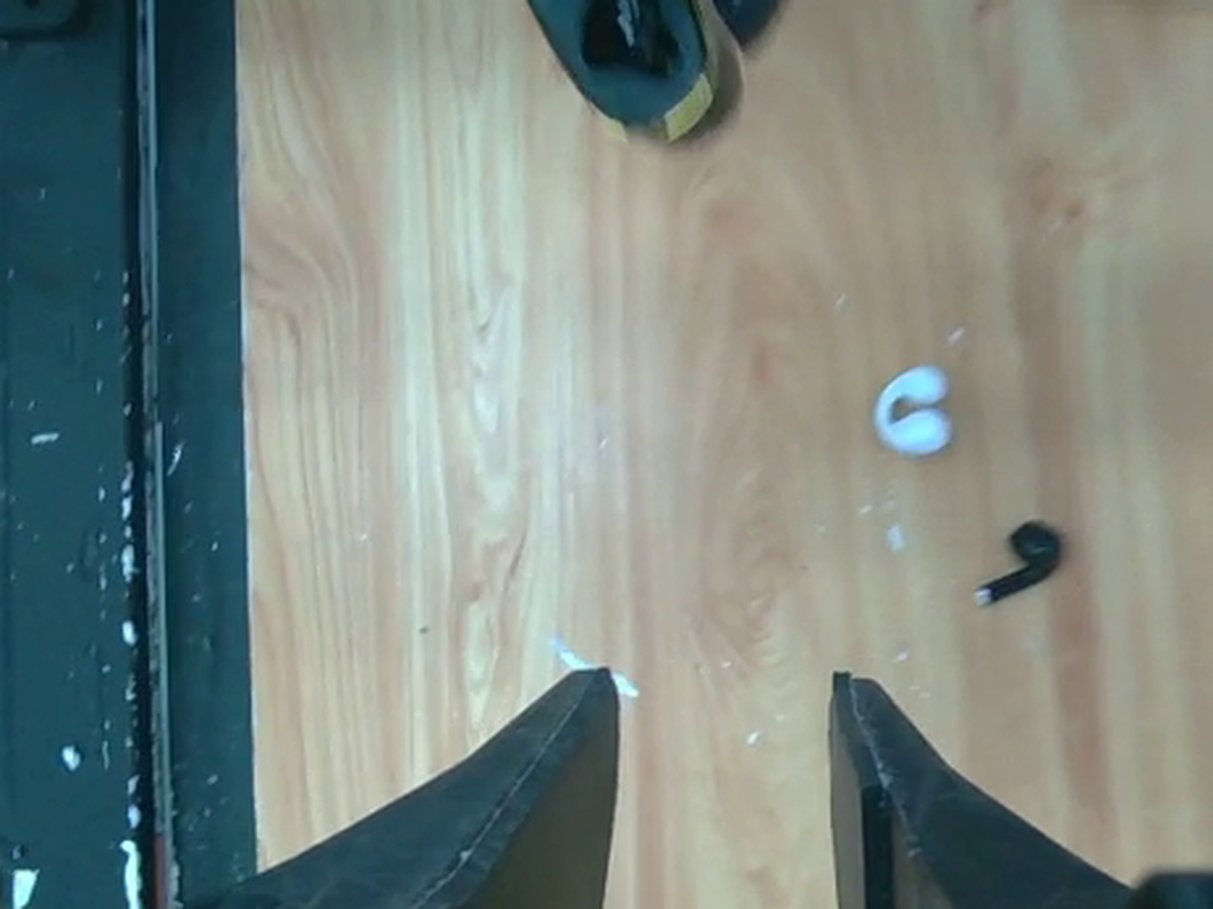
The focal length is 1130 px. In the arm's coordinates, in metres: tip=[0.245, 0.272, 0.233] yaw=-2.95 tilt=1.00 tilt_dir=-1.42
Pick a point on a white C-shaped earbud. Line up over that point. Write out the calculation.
White C-shaped earbud: pixel (915, 433)
Spot straight below the gripper: (711, 708)
Offset right in the image ≈ 0.066 m
Offset up in the image ≈ 0.086 m
Image right, in the arm's axes = (cos(yaw), sin(yaw)) = (cos(-2.95), sin(-2.95)) = (-0.982, -0.190)
Image up, in the arm's axes = (-sin(yaw), cos(yaw)) = (0.190, -0.982)
Move = offset right * image right + offset up * image up = 0.066 * (-0.982, -0.190) + 0.086 * (0.190, -0.982) = (-0.048, -0.097) m
New position = tip + move = (0.245, 0.272) + (-0.048, -0.097) = (0.197, 0.175) m
Length of the move = sqrt((-0.048)^2 + (-0.097)^2) = 0.108 m
Lined up already (within 0.02 m)? 0.108 >= 0.02, so no
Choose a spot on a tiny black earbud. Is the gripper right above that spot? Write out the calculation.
Tiny black earbud: pixel (1038, 548)
Spot straight below the gripper: (711, 708)
Offset right in the image ≈ 0.105 m
Offset up in the image ≈ 0.049 m
Image right, in the arm's axes = (cos(yaw), sin(yaw)) = (cos(-2.95), sin(-2.95)) = (-0.982, -0.190)
Image up, in the arm's axes = (-sin(yaw), cos(yaw)) = (0.190, -0.982)
Move = offset right * image right + offset up * image up = 0.105 * (-0.982, -0.190) + 0.049 * (0.190, -0.982) = (-0.094, -0.068) m
New position = tip + move = (0.245, 0.272) + (-0.094, -0.068) = (0.151, 0.204) m
Length of the move = sqrt((-0.094)^2 + (-0.068)^2) = 0.116 m
Lined up (within 0.02 m)? 0.116 >= 0.02, so no
